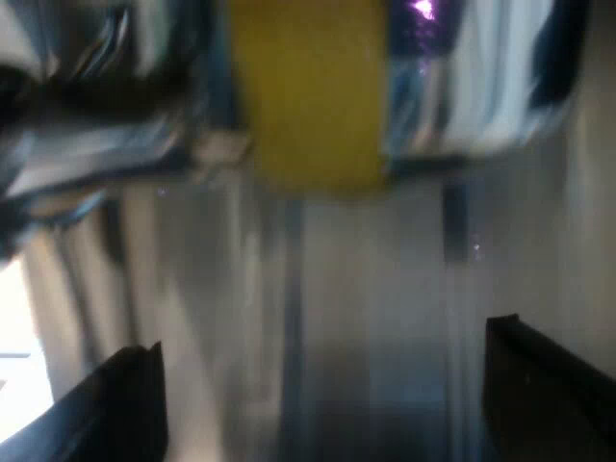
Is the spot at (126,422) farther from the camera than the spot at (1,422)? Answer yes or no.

No.

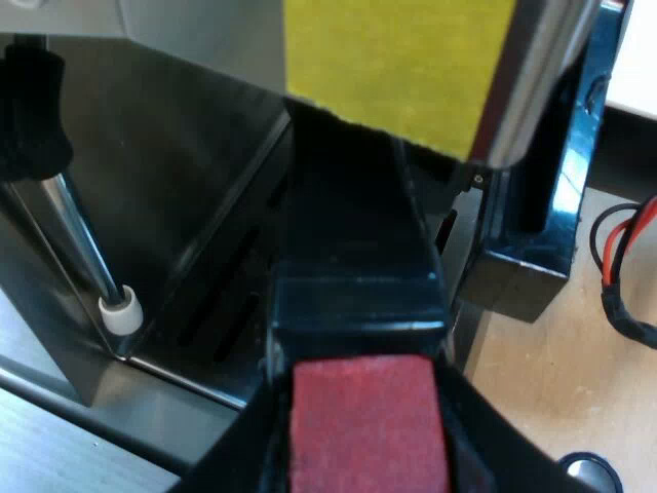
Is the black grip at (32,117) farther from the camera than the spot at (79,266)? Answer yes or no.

No.

